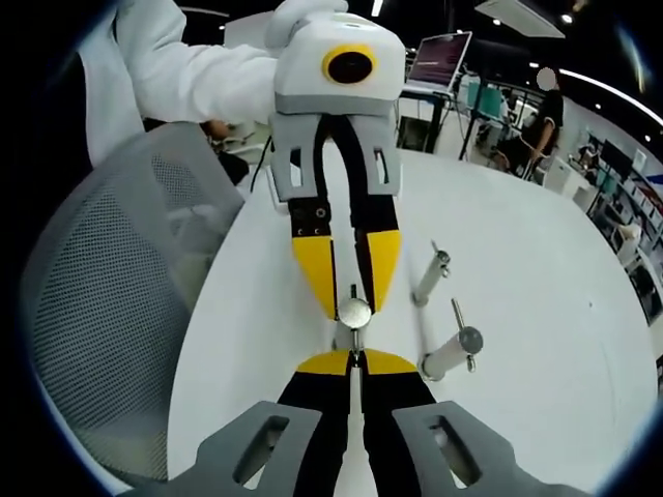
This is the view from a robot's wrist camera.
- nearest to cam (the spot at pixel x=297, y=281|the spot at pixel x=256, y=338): the spot at pixel x=256, y=338
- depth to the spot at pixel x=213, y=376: 0.14 meters
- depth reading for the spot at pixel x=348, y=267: 0.23 meters
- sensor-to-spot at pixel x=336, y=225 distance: 0.28 meters
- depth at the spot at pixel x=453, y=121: 1.58 meters
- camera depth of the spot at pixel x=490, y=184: 0.43 meters
